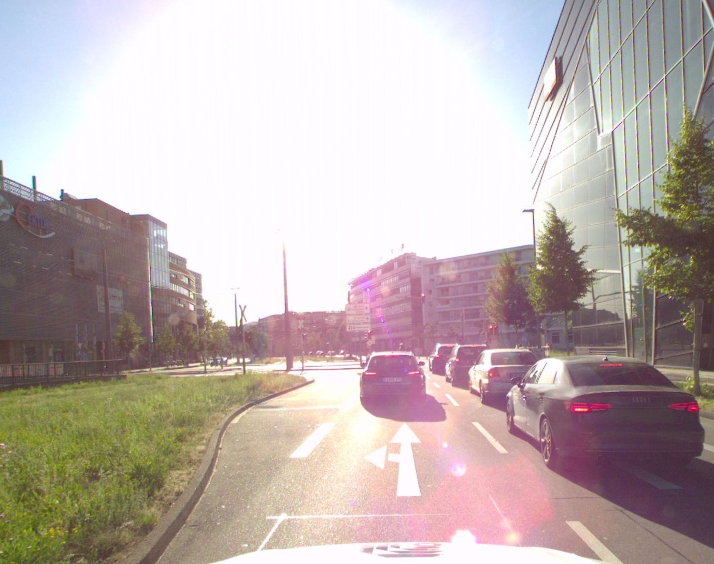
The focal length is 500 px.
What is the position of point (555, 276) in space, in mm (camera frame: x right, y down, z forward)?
(8524, -184, 21104)

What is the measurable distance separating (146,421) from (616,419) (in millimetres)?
8035

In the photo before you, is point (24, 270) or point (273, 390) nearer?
point (273, 390)

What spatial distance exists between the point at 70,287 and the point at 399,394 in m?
72.9

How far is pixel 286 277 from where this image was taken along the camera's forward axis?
46373 mm

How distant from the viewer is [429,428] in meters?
8.96

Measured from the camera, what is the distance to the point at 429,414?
35.6ft

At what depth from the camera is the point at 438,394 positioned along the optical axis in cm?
1521

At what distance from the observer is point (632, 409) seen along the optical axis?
5311mm

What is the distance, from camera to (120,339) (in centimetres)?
6977

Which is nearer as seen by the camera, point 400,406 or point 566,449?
point 566,449

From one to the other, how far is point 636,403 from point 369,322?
34624 mm

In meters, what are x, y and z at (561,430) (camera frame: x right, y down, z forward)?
(2.41, 1.71, 5.55)

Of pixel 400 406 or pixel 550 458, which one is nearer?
pixel 550 458

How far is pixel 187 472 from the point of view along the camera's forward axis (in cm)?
600

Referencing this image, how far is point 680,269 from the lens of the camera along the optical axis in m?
11.3

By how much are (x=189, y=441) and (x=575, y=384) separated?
5.74 meters

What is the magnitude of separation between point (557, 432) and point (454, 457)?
147 centimetres

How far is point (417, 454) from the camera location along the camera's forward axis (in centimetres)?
681

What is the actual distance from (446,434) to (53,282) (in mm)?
74255

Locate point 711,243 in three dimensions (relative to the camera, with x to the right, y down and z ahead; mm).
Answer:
(8017, -858, 10996)

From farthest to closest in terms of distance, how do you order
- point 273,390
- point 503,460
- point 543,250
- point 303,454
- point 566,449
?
1. point 543,250
2. point 273,390
3. point 303,454
4. point 503,460
5. point 566,449

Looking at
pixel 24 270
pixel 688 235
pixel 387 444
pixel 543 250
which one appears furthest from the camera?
pixel 24 270
